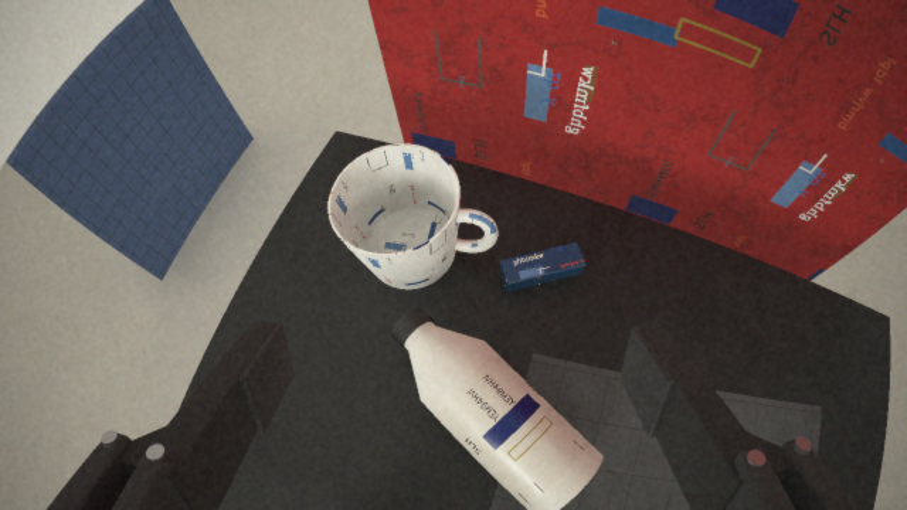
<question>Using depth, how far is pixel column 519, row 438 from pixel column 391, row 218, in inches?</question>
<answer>Roughly 8.6 inches.</answer>
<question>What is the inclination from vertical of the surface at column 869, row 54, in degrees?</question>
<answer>Roughly 0°.</answer>
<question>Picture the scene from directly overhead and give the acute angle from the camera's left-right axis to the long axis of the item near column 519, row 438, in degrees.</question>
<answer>Roughly 47°.</answer>
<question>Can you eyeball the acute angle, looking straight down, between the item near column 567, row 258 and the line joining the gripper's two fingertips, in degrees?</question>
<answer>Roughly 13°.</answer>
